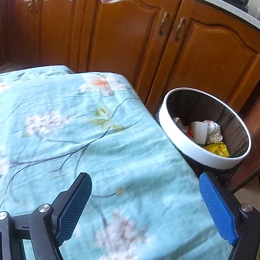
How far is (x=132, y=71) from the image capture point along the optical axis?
83.1 cm

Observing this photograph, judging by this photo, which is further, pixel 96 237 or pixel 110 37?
pixel 110 37

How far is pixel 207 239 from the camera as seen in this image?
176 millimetres

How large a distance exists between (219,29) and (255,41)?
0.550ft

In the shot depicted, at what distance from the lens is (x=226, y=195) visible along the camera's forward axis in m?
0.08

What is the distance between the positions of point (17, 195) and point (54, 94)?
212mm

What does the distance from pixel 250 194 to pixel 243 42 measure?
0.94m

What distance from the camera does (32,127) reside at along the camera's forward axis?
252 mm

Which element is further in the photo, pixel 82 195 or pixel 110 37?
pixel 110 37

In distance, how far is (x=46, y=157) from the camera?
22.4 centimetres

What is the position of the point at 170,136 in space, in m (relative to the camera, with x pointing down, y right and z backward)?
(0.012, 0.070, -0.287)

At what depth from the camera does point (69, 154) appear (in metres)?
0.24

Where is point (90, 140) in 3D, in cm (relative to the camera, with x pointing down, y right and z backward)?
(1.7, -6.2, -26.0)

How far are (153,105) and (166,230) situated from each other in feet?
2.52

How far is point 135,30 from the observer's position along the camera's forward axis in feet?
2.24

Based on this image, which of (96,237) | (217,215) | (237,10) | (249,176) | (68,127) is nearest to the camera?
(217,215)

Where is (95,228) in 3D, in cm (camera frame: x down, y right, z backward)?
(12.0, -4.5, -18.0)

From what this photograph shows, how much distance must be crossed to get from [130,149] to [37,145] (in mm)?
147

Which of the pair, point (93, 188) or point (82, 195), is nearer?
point (82, 195)

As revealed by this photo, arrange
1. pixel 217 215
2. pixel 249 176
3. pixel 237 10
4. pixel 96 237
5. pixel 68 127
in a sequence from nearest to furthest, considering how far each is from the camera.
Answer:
pixel 217 215 < pixel 96 237 < pixel 68 127 < pixel 237 10 < pixel 249 176

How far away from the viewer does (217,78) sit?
67.2 centimetres

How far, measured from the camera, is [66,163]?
0.23m

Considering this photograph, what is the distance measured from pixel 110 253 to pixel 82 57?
0.94 metres
